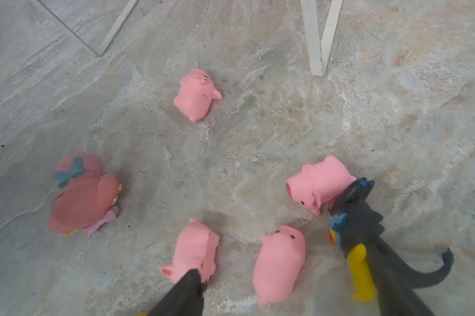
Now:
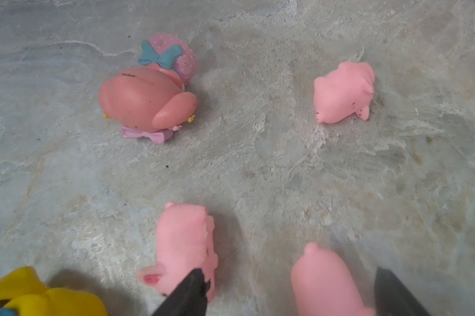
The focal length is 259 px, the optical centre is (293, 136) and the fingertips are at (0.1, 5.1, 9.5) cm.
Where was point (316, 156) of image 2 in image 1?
[209, 140]
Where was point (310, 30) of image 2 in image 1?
[156, 78]
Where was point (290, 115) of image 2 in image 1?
[180, 133]
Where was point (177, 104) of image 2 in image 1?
[104, 185]
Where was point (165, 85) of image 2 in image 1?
[87, 182]
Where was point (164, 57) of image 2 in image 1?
[74, 170]
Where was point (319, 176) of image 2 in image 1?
[218, 148]
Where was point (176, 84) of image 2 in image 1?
[94, 178]
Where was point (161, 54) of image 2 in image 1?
[70, 169]
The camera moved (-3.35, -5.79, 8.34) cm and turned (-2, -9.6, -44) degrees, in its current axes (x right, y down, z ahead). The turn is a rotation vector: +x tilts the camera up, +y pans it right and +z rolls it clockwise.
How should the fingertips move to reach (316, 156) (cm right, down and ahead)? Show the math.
Match in image 1: (209, 140)
Lens distortion: small
Without the rotation = (209, 140) rotated by (2, 9.6, 44) degrees = (274, 90)
Parallax in y = 90 - 156 = -66 px
Pixels from centre = 90 - 136 = -46 px
Depth = (focal length · move down - pixels from centre · move ahead) / parallax = (259 · (-5.79) - (-46) · 8.34) / (-66) = (-1499.61 - (-383.64)) / (-66) = -1115.97 / (-66) = 16.9 cm
Right of the camera = (x - centre x) · depth / focal length = (316 - 293) · 16.9 / 259 = 1.5 cm
Down from the camera = (y - centre y) · depth / focal length = (156 - 136) · 16.9 / 259 = 1.3 cm
From the fingertips = (right, down, depth) - fingertips = (1.5, 1.3, 16.9) - (0.1, 5.1, 9.5) = (1.4, -3.8, 7.4) cm
Between the fingers? no
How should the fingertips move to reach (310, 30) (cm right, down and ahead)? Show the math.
Match in image 1: (156, 78)
Lens distortion: small, but non-square pixels can throw off triangulation
Estimated depth ≈ 22.1 cm
Right of the camera ≈ 1.4 cm
Down from the camera ≈ -8.5 cm
From the fingertips = (right, down, depth) - fingertips = (1.4, -8.5, 22.1) - (0.1, 5.1, 9.5) = (1.3, -13.6, 12.6) cm
Between the fingers? no
